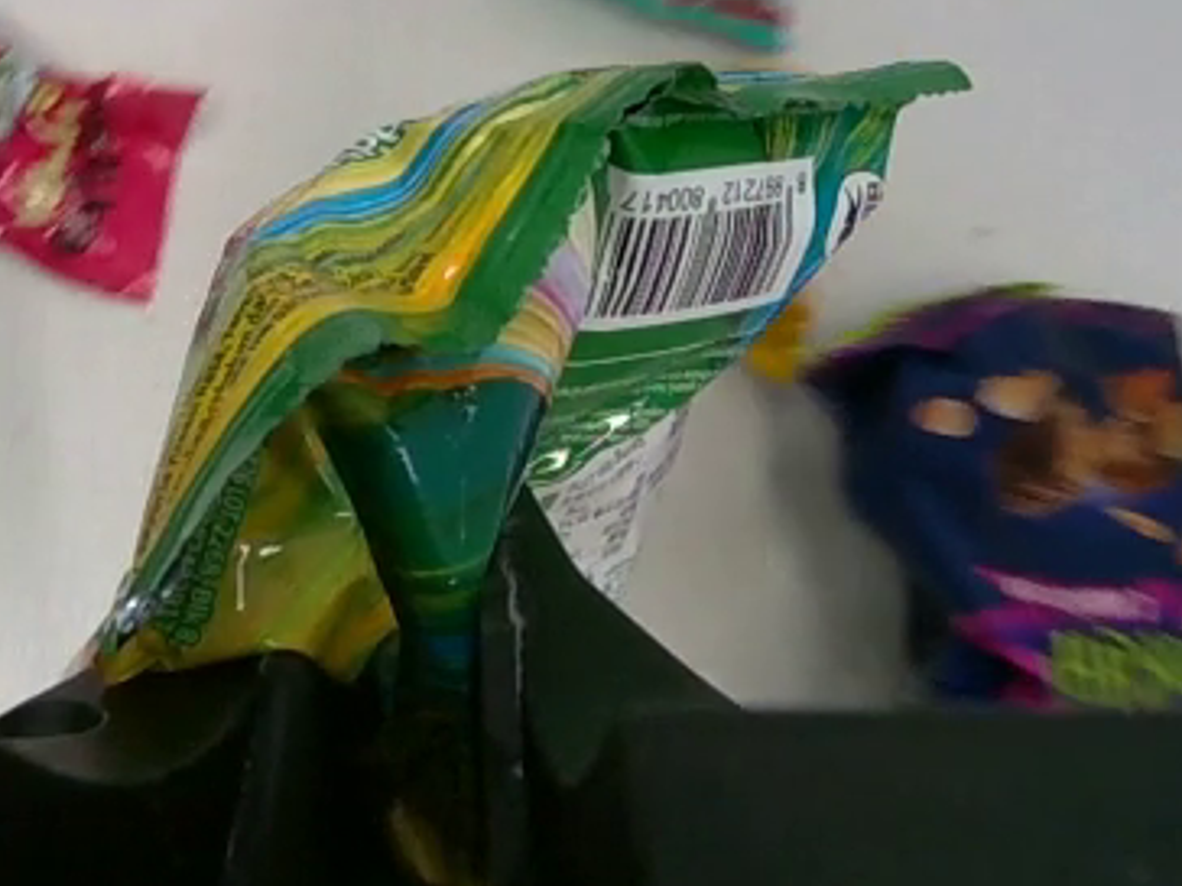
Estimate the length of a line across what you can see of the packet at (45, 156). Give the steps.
Real size: about 6.5 cm
Edges: (16, 251), (71, 74)
Size in pixels = sqrt((71 - 16)^2 + (251 - 74)^2) = 185 px
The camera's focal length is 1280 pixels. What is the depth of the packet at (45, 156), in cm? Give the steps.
Distance from the camera = focal length * real size / size in pixels = 1280 * 6.5 / 185 = 45.0 cm
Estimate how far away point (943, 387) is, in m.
0.404
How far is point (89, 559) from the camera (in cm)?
43.5
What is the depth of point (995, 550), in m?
0.388
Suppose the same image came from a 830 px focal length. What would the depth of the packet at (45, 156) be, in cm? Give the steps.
Distance from the camera = focal length * real size / size in pixels = 830 * 6.5 / 185 = 29.2 cm
